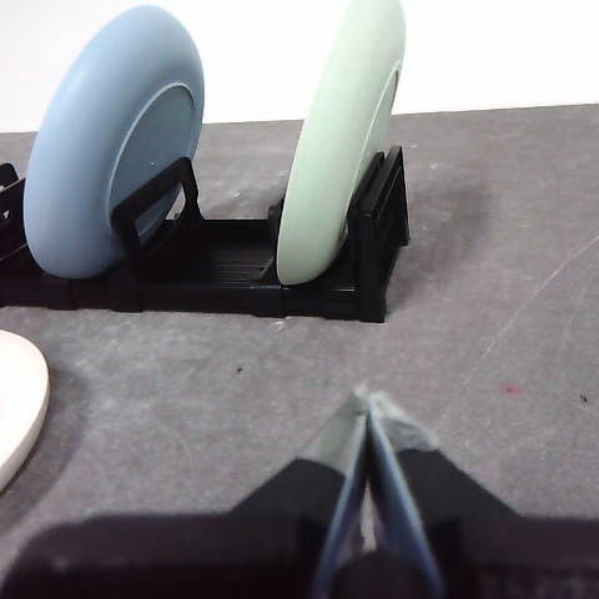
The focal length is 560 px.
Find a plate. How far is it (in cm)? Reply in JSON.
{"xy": [125, 112], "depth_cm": 33.5}
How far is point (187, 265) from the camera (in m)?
0.451
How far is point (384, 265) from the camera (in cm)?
38.8
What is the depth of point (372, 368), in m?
0.332
